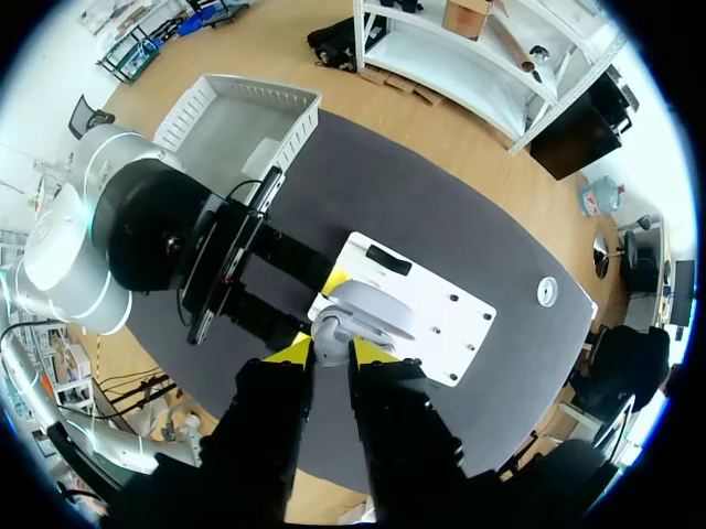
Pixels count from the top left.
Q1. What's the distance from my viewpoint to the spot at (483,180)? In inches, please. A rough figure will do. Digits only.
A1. 43

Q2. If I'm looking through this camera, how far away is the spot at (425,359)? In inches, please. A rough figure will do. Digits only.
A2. 13

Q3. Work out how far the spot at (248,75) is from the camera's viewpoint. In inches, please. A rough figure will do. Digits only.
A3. 50

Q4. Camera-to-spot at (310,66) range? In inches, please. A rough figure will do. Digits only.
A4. 48

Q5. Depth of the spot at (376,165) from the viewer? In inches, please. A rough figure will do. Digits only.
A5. 15

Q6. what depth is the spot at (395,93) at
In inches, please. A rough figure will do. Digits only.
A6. 46

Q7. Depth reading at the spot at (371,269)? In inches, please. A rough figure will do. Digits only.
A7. 14

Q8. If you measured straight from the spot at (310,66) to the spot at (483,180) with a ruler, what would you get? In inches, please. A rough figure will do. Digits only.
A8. 54

